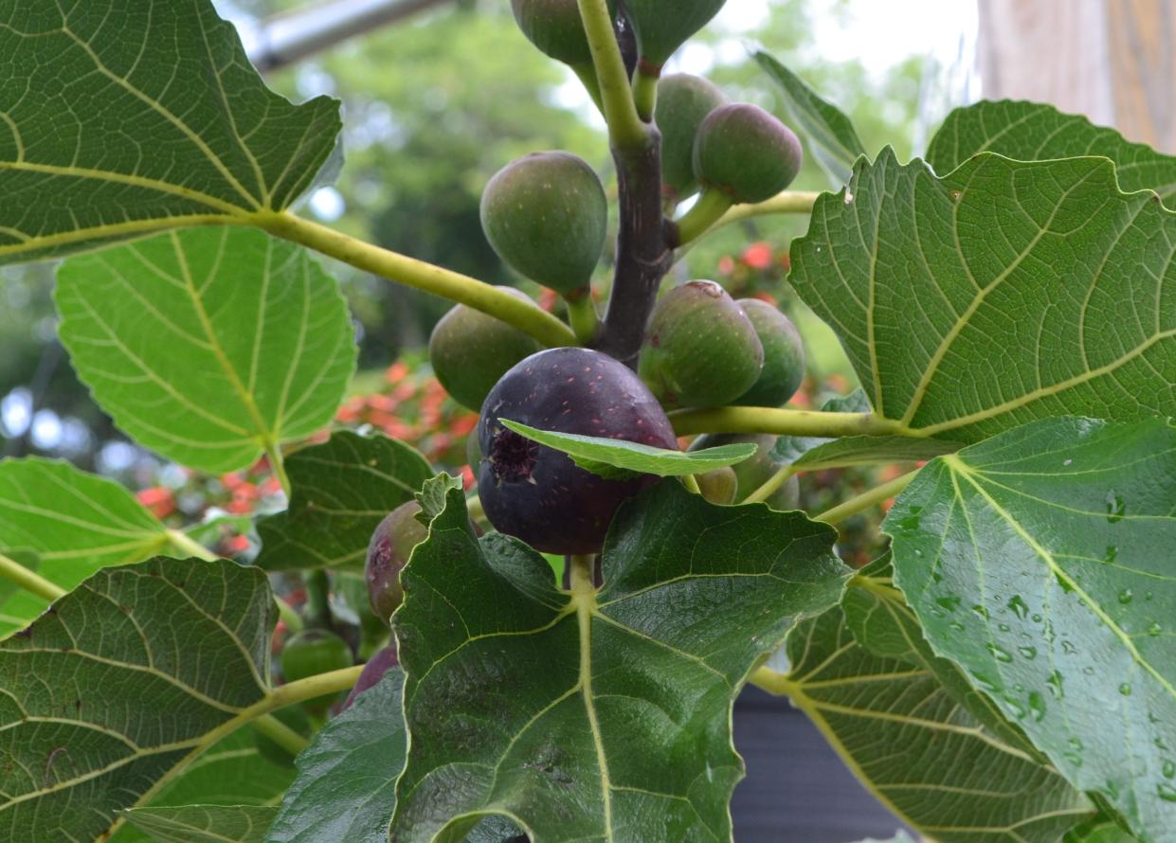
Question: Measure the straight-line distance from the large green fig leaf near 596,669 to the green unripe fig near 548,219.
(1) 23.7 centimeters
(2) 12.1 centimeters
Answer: 2

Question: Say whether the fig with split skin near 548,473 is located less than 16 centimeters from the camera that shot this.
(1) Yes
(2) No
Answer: 2

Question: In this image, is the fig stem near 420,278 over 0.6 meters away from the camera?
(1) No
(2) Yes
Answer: 1

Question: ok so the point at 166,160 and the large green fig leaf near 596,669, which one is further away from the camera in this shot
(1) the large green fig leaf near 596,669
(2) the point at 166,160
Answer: 2

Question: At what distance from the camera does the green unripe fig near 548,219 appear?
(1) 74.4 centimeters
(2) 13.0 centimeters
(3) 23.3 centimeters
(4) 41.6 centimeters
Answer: 4

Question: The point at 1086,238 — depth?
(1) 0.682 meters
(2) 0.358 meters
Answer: 2

